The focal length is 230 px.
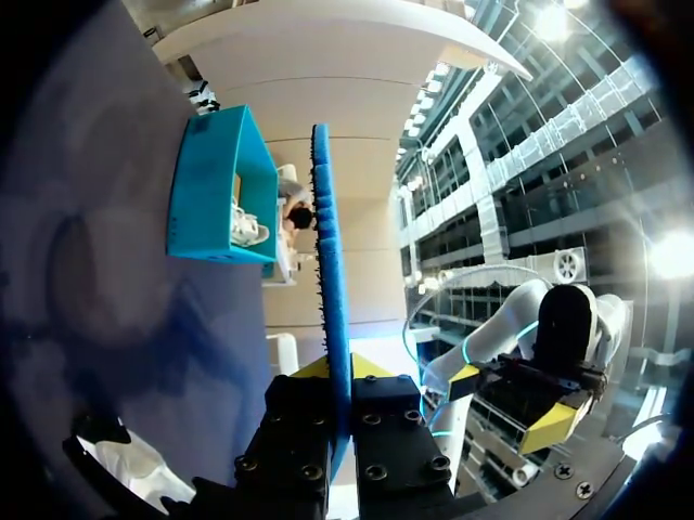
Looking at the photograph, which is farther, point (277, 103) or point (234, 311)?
point (277, 103)

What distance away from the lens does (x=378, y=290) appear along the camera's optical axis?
8.115 feet

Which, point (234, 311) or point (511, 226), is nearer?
point (234, 311)

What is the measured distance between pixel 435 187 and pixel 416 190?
755 mm

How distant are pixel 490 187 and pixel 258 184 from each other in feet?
14.96

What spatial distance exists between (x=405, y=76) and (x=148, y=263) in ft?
6.54

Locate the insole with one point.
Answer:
(328,294)

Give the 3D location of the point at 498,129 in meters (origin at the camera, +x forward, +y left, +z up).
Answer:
(3.402, -3.240, 2.875)

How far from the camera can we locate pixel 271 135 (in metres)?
2.01

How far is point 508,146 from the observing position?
10.910 ft

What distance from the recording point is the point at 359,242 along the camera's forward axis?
2619mm

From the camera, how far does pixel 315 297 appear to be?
2384mm

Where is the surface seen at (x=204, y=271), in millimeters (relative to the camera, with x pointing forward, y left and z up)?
(474, 335, -14)

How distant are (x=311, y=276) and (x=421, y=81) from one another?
2188 millimetres

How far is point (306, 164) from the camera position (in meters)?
2.42

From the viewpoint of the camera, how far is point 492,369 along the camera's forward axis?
17.4 cm

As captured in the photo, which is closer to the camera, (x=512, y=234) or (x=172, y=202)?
(x=172, y=202)

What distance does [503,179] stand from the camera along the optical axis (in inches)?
131.21
